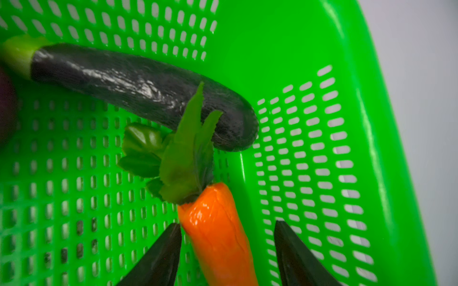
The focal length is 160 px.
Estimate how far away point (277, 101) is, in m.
0.125
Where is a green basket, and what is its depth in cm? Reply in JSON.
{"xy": [322, 174], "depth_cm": 10.2}
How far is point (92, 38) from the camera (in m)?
0.112
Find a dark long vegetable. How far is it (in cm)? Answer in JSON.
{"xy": [151, 87], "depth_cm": 9.2}
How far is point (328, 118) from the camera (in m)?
0.097
